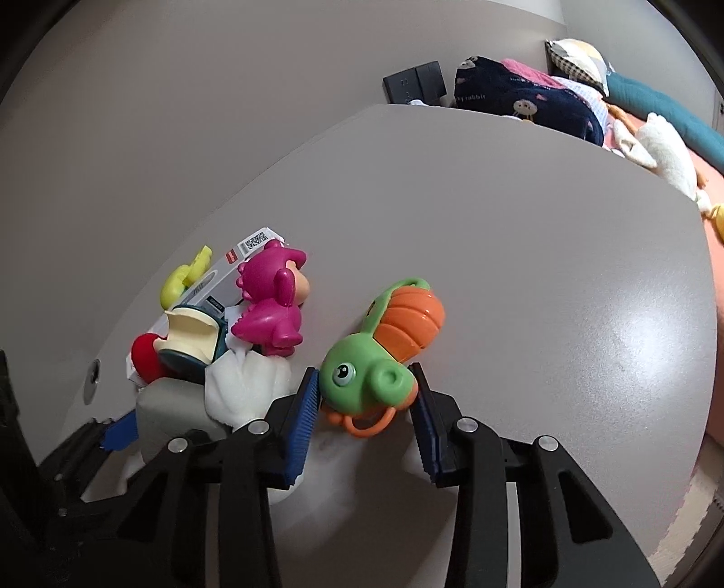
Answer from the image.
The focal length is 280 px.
Comparing pixel 178,139 with pixel 391,442, the nearer to the camera is pixel 391,442.
The vector from pixel 556,319 to pixel 372,369 has a length of 4.0 in.
Relative to the camera, pixel 314,468 sits at a depth of 4.6 in.
Between pixel 443,507 and pixel 556,319, the one that comes first in depth is pixel 443,507.
